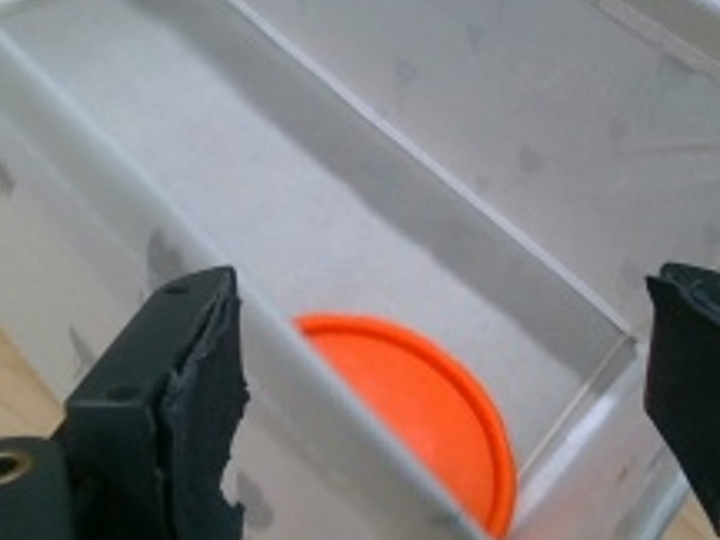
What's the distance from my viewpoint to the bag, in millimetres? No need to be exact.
I can't tell, because I don't see any bag.
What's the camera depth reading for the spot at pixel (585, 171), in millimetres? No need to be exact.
409 mm
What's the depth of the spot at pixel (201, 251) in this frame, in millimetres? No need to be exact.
167 mm
